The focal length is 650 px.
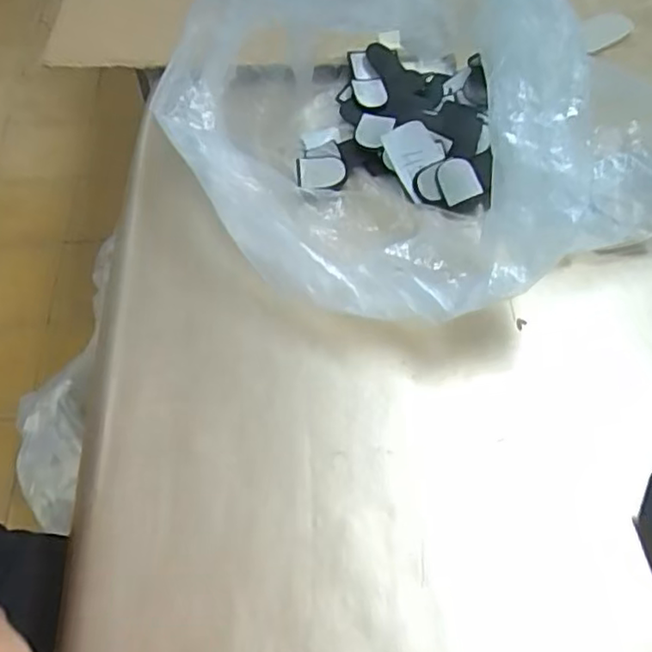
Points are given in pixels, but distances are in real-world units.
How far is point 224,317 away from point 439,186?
0.546ft

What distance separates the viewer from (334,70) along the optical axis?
0.497m

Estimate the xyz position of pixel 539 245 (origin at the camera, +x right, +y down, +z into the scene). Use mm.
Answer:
(110, -41, 327)

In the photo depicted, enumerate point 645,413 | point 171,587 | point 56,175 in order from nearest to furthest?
point 171,587, point 645,413, point 56,175

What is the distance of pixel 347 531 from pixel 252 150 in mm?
248

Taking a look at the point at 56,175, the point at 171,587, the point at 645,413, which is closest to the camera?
the point at 171,587

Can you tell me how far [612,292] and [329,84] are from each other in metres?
0.262

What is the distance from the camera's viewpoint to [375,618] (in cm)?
28.9

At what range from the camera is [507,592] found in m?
0.293

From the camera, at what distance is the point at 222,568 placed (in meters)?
0.302

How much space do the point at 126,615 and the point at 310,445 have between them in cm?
11.1

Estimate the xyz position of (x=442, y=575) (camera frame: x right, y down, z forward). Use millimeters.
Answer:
(53, 114, 297)

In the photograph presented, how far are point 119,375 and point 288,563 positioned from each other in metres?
0.136

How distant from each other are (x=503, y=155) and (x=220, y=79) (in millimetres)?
202

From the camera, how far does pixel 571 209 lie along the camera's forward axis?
315 millimetres

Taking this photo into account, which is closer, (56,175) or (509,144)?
(509,144)

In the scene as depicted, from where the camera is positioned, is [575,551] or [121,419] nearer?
[575,551]

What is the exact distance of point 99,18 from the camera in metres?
0.502

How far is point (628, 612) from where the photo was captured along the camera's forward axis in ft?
0.943

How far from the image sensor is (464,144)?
1.410 ft

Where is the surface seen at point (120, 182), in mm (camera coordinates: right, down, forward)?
(-435, -306, 1394)

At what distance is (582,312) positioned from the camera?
37.8cm

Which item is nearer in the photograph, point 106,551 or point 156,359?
point 106,551
